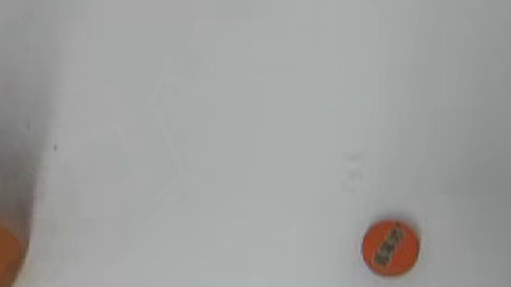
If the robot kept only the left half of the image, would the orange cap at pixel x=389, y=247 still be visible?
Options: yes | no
no

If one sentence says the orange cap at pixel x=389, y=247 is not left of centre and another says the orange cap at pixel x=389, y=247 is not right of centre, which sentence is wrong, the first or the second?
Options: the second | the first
the second

